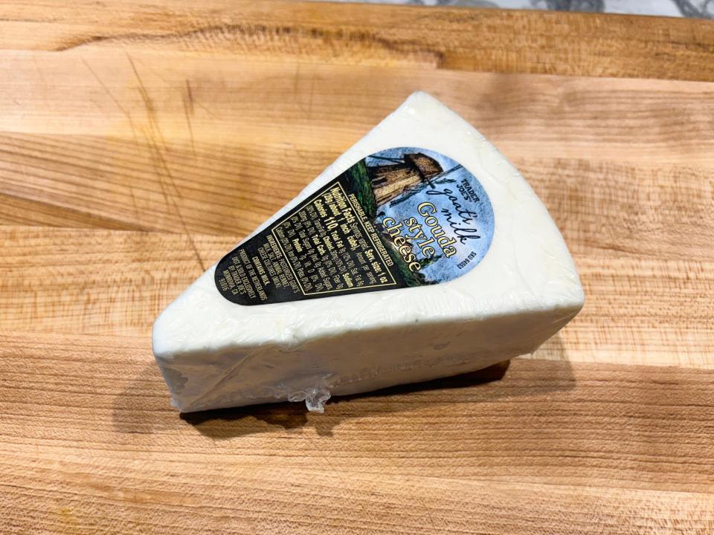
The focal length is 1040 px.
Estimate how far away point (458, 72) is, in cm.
38.6
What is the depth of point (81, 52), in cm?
38.0
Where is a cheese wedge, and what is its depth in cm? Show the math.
Pixel: (376, 276)
Edge pixels: (159, 365), (543, 208)
Apparent size = sqrt((543 - 159)^2 + (365 - 208)^2) = 415 px
Real size: about 12.5 cm
Distance from the camera = focal length * real size / apparent size = 1040 * 12.5 / 415 = 31.3 cm
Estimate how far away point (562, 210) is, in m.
0.364
